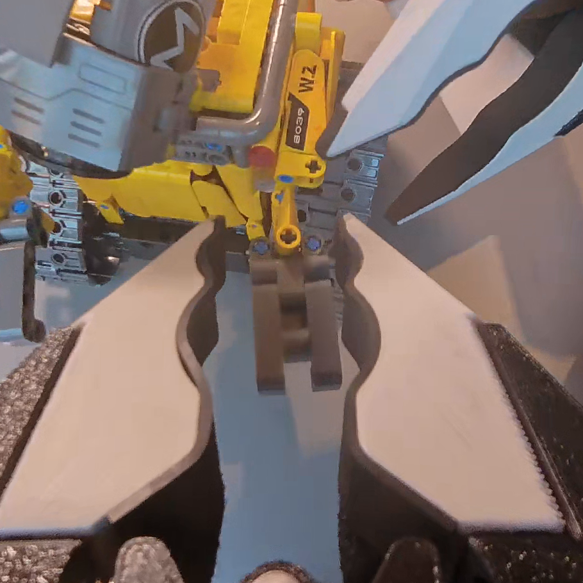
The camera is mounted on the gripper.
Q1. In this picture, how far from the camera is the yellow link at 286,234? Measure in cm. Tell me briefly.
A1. Estimated at 15.8 centimetres.

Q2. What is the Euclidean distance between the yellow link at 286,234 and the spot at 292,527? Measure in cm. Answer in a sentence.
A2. My estimate is 13.3 centimetres.

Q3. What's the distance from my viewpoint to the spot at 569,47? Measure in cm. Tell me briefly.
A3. Close to 16.4 centimetres.

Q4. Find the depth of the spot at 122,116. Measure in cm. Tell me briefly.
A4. Around 11.4 centimetres.

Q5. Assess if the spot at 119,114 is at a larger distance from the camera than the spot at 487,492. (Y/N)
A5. Y

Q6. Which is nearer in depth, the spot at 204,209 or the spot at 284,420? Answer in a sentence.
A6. The spot at 204,209 is closest.

